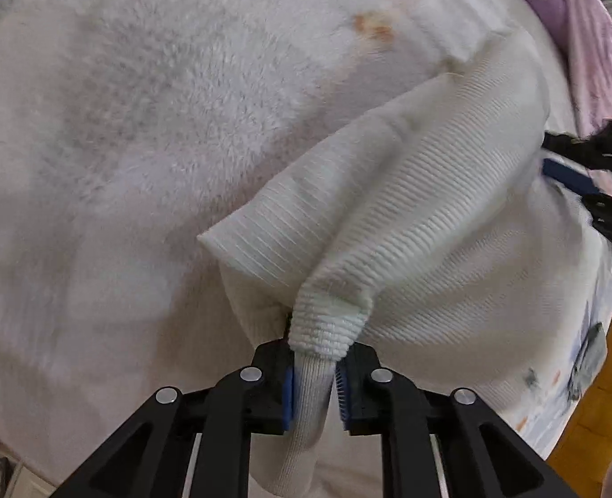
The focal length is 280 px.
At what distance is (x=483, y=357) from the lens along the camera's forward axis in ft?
0.417

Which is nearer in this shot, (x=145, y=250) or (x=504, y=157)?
(x=504, y=157)

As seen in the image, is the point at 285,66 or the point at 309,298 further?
the point at 285,66

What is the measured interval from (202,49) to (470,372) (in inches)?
9.72

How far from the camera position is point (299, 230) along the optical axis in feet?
0.351

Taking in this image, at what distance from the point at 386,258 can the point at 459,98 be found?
0.086 m

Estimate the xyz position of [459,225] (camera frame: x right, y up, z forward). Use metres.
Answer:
(0.060, 0.010, 0.096)

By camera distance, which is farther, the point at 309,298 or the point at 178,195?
the point at 178,195

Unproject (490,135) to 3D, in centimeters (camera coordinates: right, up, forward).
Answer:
(8.3, 5.2, 9.6)

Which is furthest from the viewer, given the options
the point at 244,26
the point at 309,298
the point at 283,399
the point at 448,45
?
the point at 448,45

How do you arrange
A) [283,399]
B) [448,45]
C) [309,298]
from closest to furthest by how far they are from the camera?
1. [283,399]
2. [309,298]
3. [448,45]

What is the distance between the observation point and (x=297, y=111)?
0.147 meters

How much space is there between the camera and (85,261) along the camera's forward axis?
0.122m

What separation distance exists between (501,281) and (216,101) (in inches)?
7.64

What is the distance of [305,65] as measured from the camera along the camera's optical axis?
0.144 m

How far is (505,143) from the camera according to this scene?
9.9cm

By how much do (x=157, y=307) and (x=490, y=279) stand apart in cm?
19.0

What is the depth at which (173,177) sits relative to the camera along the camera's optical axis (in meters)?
0.133

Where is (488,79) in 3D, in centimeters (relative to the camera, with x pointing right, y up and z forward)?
(9.4, 9.0, 10.0)

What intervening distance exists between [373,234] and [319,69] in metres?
0.121

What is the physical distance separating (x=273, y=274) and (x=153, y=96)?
0.406 ft

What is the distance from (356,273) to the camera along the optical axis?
9.1cm

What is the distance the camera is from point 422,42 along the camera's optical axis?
0.495 ft
